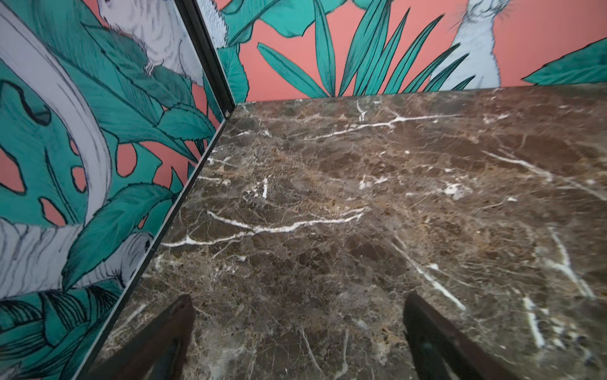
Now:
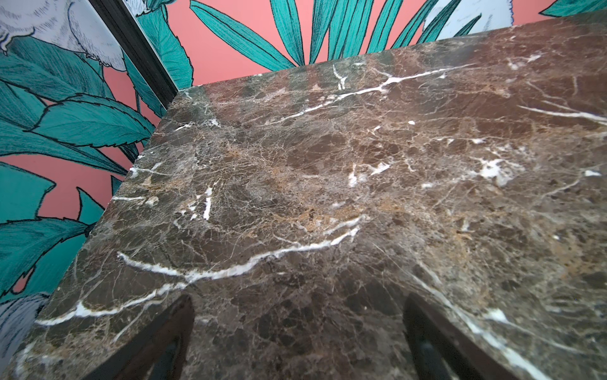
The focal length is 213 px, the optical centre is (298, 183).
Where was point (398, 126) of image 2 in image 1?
[397, 153]
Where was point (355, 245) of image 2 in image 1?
[359, 223]
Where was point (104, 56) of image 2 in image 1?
[193, 76]
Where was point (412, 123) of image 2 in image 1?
[407, 152]
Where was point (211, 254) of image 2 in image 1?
[268, 218]
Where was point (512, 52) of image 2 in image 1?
[489, 109]
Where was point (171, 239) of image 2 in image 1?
[242, 207]
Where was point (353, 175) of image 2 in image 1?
[362, 182]
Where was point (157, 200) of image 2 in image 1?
[230, 182]
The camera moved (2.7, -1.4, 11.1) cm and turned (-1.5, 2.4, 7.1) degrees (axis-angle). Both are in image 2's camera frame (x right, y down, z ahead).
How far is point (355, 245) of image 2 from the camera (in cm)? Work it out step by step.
In image 1: (359, 223)
Lens distortion: small
With the camera's turn undone = (359, 223) rotated by (1.5, -2.4, -7.1) degrees = (353, 210)
Parallax in y = 210 - 245 = -35 px
Pixels from centre = 210 - 183 = 27 px
Depth = (focal length * move down - pixels from centre * move ahead) / parallax = (213 * (-1.4) - 27 * 11.1) / (-35) = (-298.2 - 299.7) / (-35) = -597.9 / (-35) = 17.1 cm
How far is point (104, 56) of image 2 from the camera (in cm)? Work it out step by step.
In image 1: (193, 76)
Lens distortion: small, but non-square pixels can throw off triangulation
Depth ≈ 30.9 cm
